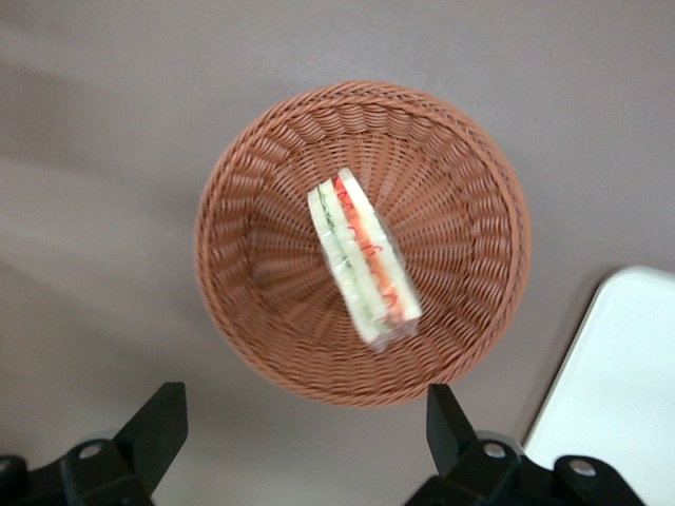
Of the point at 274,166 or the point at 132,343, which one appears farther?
the point at 132,343

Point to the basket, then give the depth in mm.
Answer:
[253, 306], 406 mm

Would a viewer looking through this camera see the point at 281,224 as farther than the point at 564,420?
No

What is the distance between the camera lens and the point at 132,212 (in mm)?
408

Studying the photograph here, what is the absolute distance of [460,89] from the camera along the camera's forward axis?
36.9 centimetres

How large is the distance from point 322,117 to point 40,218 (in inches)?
12.09

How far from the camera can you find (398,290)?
0.298 meters

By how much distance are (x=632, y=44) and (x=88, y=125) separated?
0.500 meters

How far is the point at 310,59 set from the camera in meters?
0.367

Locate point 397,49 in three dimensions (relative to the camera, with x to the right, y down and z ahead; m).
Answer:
(0.050, -0.187, 0.363)

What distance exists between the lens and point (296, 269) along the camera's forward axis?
1.327 ft

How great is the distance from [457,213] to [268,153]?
0.182 meters

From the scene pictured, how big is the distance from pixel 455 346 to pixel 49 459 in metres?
0.493

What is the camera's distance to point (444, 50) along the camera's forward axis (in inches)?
14.25

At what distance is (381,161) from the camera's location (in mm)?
374

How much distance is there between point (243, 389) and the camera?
1.493ft

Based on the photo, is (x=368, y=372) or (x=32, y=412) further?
(x=32, y=412)

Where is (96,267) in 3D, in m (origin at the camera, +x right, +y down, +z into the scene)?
(-0.254, 0.009, 0.423)
